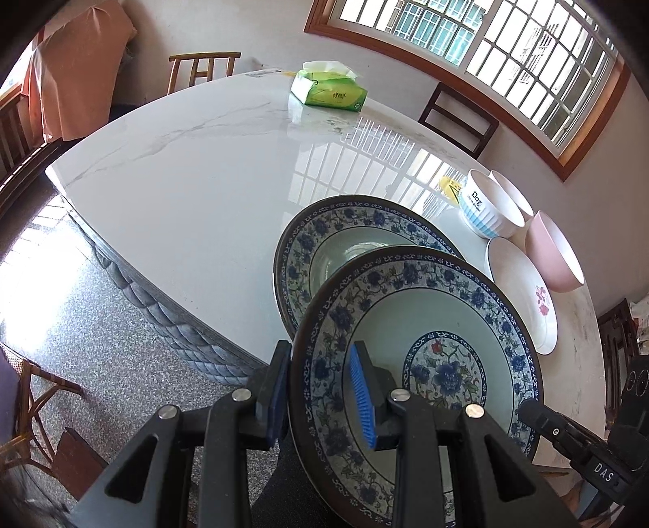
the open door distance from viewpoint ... Open door not visible.
depth reading for the green tissue pack ... 37.1 centimeters.
point (506, 191) camera depth ... 36.9 centimeters.
point (121, 284) z-depth ... 32.7 centimeters.
